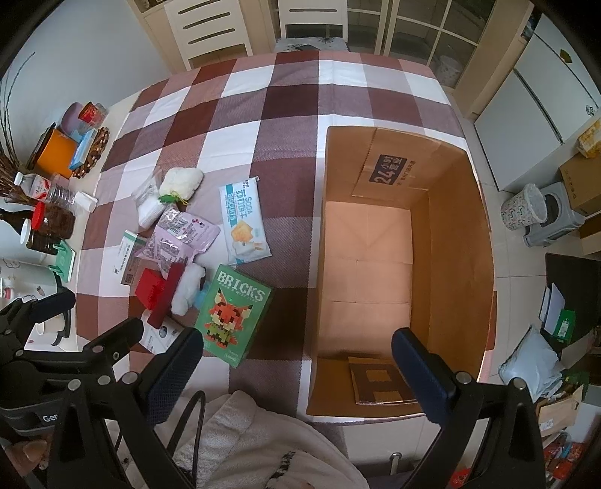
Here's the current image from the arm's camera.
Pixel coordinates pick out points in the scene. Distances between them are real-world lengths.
<question>Find the distance between pixel column 347, row 234 and pixel column 470, row 380.</question>
<answer>Roughly 22.9 cm.</answer>
<question>So how far away from us is pixel column 360, row 301 in this picture?</question>
<answer>Somewhere near 26.4 cm.</answer>
<question>Work out which of pixel column 281, row 132 and pixel column 441, row 410 is closer to the camera.</question>
<answer>Pixel column 441, row 410, it seems.</answer>
